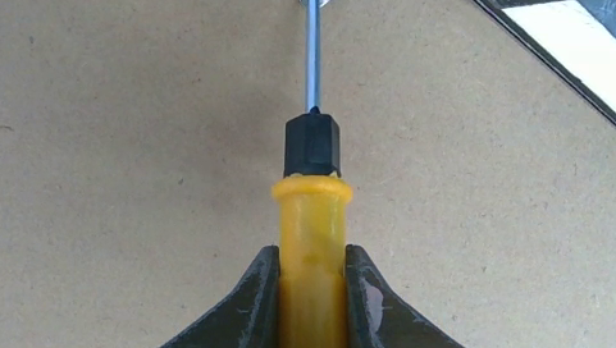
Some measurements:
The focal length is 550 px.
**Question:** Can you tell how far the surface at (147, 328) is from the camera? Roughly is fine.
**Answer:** 7 inches

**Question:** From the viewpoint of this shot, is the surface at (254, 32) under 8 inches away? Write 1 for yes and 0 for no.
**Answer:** 1

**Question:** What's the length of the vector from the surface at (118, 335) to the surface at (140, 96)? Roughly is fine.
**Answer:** 3 inches

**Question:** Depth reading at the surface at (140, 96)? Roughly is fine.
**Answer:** 6 inches

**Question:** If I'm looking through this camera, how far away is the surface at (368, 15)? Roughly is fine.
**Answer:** 6 inches

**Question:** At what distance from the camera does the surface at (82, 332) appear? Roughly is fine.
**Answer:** 7 inches

